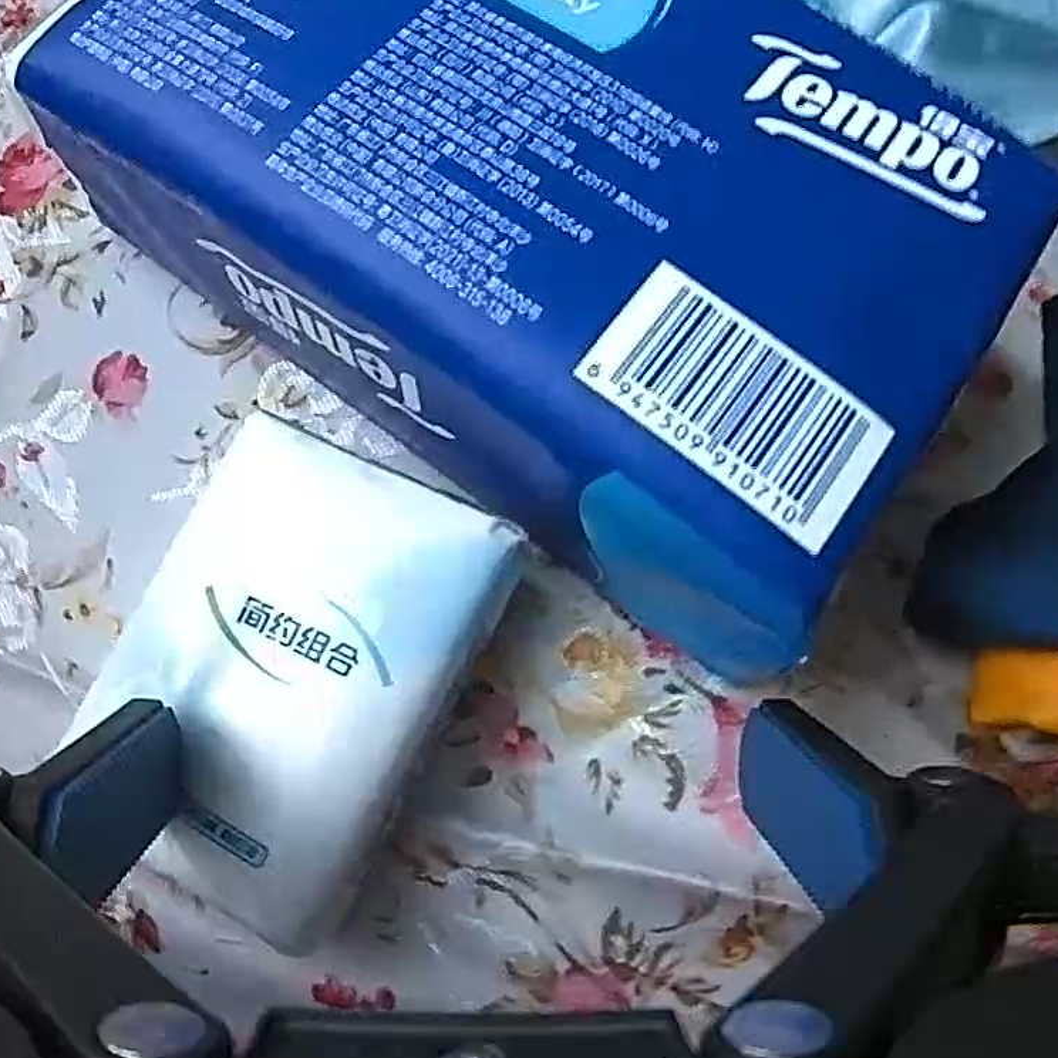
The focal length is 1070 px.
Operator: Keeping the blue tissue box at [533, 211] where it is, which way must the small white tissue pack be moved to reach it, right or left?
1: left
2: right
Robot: 2: right
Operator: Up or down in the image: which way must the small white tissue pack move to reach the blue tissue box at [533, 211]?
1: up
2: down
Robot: 1: up
